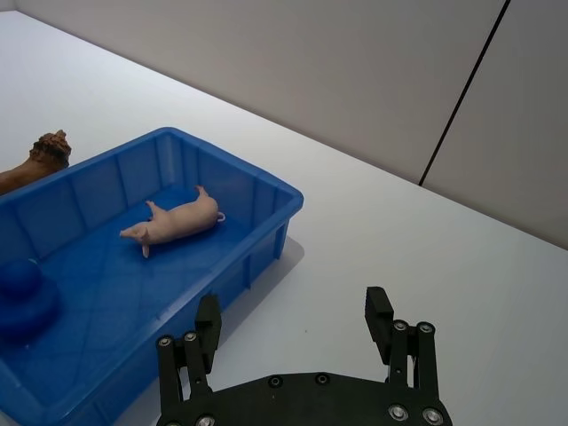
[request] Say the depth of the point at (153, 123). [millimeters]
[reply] 506 mm
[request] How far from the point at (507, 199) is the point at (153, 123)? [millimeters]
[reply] 486 mm
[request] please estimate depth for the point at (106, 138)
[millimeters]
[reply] 469 mm
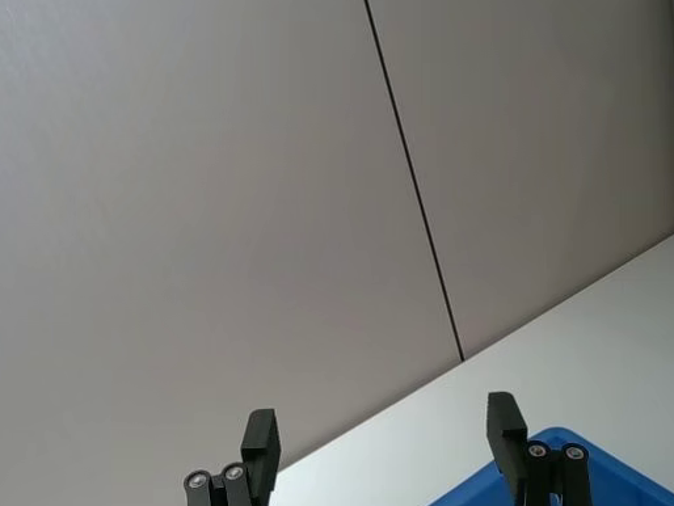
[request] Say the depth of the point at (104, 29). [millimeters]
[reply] 404 mm
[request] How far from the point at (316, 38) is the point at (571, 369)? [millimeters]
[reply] 410 mm
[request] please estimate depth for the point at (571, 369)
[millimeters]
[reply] 515 mm
